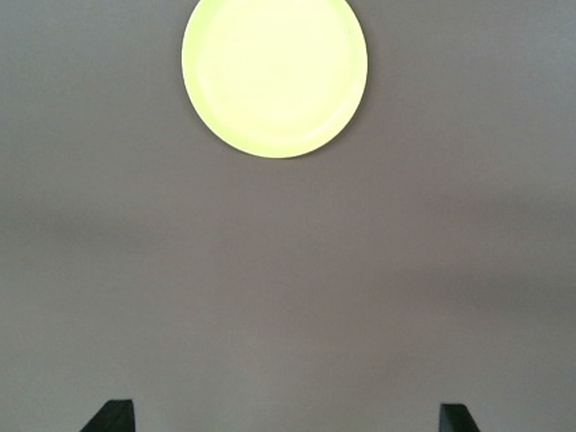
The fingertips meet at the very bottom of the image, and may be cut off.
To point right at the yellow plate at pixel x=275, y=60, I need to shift 37 mm left and 186 mm up.
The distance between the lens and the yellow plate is 524 mm.
